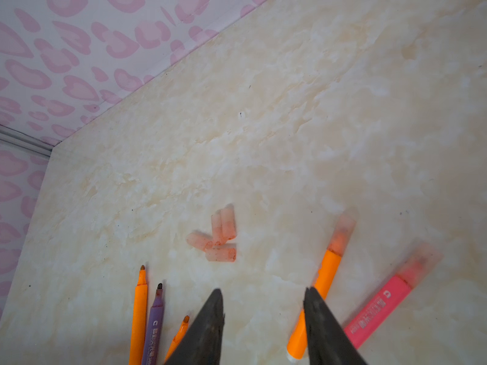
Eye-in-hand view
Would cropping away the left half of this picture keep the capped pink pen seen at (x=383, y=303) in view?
yes
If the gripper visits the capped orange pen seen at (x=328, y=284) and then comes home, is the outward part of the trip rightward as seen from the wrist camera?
yes
